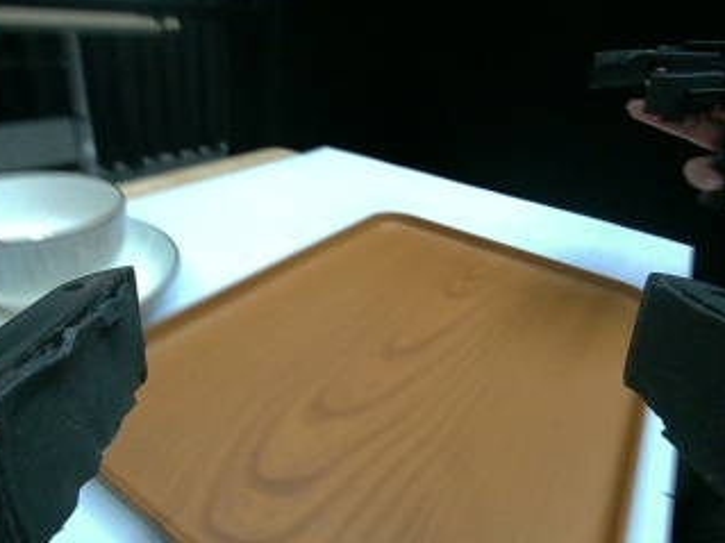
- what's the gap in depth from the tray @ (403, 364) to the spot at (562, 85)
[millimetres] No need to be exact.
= 755
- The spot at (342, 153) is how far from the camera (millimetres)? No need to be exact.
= 745
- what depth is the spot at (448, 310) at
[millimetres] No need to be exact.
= 371
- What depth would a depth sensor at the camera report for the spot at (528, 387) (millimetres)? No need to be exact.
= 302
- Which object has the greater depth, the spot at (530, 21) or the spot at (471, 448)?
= spot at (530, 21)
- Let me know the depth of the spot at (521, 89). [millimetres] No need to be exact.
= 1124
